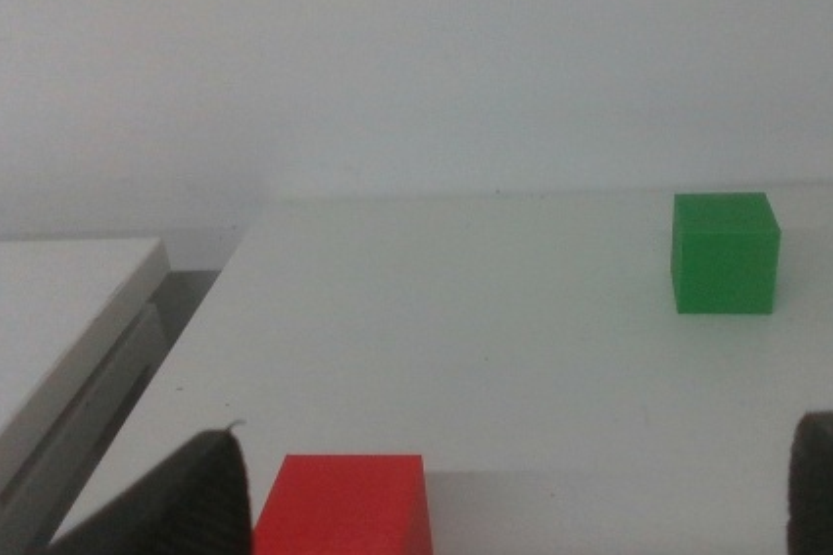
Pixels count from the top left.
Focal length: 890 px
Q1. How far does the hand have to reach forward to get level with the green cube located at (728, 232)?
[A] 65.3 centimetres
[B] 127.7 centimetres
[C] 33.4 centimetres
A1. C

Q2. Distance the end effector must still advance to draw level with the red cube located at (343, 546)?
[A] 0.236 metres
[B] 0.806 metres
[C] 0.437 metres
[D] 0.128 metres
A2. D

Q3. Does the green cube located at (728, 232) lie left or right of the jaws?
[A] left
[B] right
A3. B

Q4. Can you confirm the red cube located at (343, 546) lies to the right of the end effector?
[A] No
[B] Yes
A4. A

